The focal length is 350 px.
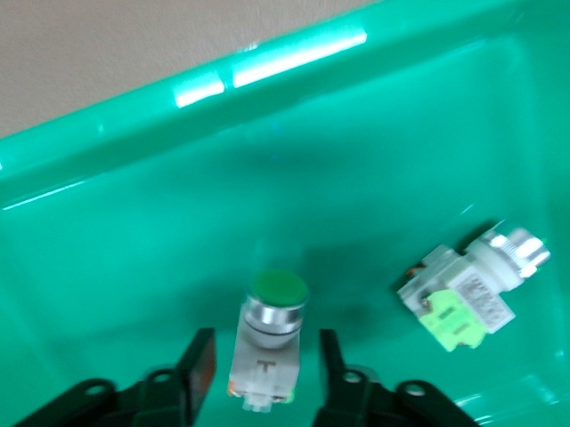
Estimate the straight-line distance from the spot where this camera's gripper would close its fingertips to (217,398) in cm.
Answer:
6.2

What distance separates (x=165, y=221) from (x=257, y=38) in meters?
0.093

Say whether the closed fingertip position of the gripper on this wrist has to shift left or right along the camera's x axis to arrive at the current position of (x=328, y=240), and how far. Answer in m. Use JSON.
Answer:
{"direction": "right", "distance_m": 0.030}

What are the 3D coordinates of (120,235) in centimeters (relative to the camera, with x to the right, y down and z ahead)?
(-8.1, 0.9, 16.6)

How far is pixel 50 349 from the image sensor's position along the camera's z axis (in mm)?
185

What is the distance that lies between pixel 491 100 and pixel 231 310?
160mm

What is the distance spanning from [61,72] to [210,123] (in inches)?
2.68

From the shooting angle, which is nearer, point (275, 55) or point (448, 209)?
point (275, 55)

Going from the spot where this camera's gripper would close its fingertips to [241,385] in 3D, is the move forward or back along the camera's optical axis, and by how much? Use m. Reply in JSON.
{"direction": "back", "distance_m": 0.025}

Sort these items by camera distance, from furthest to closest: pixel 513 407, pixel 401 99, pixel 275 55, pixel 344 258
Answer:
pixel 513 407 > pixel 344 258 > pixel 401 99 > pixel 275 55

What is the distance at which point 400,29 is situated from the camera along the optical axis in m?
0.124

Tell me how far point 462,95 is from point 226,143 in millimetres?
107

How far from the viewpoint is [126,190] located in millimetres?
160

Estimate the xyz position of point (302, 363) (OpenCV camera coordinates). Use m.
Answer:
(0.008, 0.082, 0.192)

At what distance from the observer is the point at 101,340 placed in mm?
184

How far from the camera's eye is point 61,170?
145 millimetres

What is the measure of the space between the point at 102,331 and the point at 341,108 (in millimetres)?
166

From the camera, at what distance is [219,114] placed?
0.145 m

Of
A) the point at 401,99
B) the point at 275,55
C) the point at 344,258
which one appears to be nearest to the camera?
the point at 275,55

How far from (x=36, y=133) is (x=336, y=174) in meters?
0.122

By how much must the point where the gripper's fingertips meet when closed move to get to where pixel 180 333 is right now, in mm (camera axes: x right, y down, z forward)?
(-47, -1, 19)

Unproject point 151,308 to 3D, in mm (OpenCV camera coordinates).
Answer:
(-70, 47, 176)

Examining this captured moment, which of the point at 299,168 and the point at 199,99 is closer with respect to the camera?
the point at 199,99

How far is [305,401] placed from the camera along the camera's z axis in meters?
0.200

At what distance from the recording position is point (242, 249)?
6.75 inches

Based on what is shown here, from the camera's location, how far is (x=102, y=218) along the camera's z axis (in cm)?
16.3

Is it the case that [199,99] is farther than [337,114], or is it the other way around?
[337,114]
